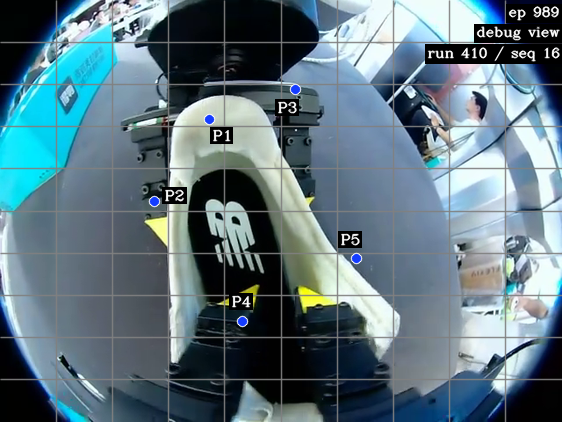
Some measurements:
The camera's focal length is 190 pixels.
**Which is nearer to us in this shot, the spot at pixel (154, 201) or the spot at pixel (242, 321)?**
The spot at pixel (242, 321).

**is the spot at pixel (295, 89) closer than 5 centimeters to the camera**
No.

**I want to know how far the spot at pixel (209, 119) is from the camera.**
6.2 centimeters.

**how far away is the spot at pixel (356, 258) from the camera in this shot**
18.8 centimeters.

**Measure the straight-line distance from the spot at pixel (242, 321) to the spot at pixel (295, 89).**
13.0 centimeters.

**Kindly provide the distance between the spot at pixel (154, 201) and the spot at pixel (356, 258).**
19.5 centimeters.

